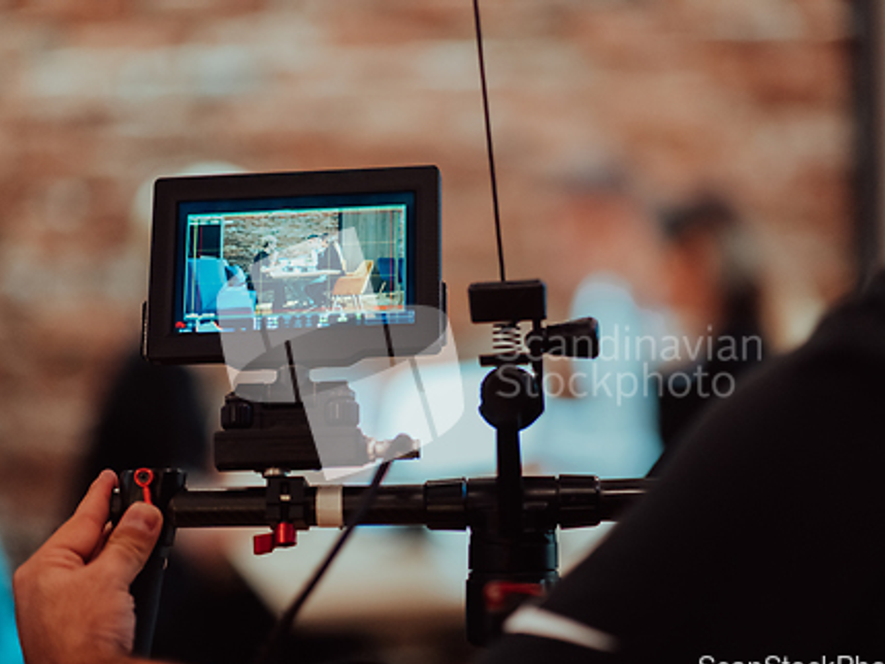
1. How far do you reckon the black handlebar rod at 419,504 is from the spot at 277,190?
A. 22.8 cm
B. 11.4 cm
A
2. More than 170 cm between the camera and the camera monitor?
A. Yes
B. No
B
3. Tell me the distance from the camera to the black handlebar rod at 419,504.
A. 28.7 cm
B. 62.7 cm
B
4. Compute the depth of the spot at 277,190 in camera coordinates.
A. 69.3 cm
B. 123.8 cm
A
